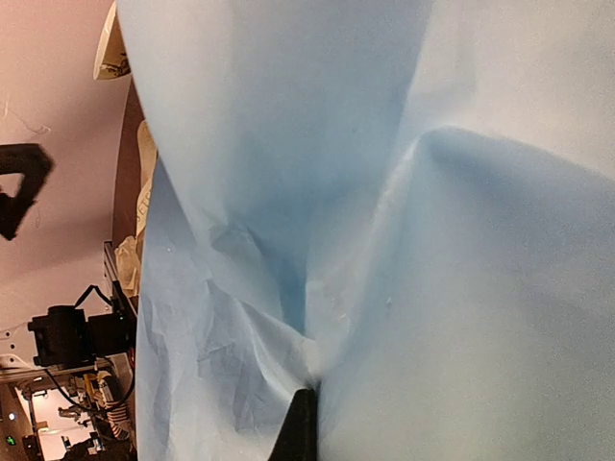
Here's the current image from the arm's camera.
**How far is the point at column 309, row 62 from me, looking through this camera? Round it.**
11 centimeters.

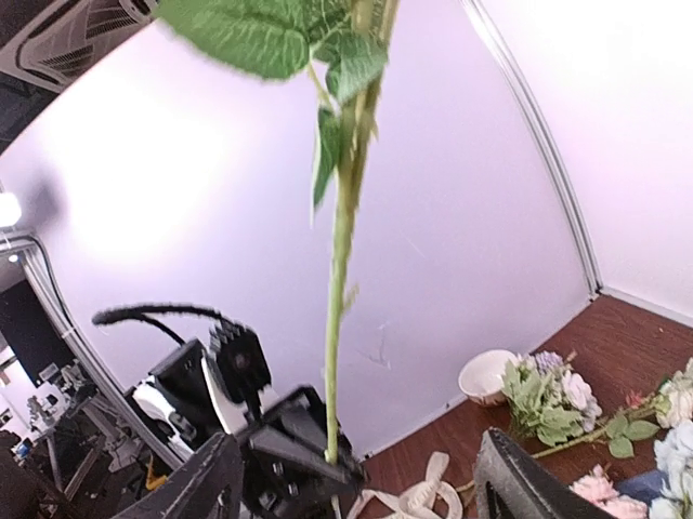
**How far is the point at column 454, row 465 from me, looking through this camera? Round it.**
54 centimeters.

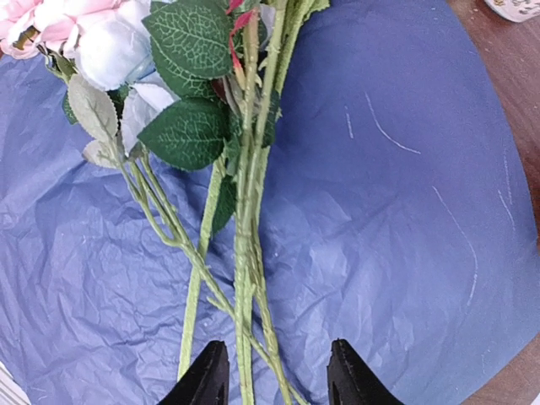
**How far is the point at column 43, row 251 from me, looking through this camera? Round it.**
17 centimeters.

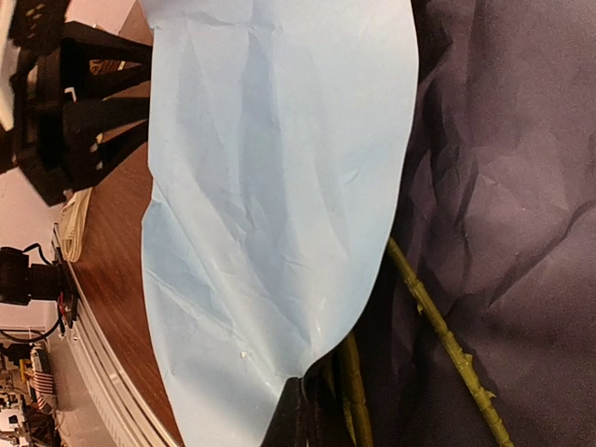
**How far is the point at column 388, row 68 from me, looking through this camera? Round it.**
10 centimeters.

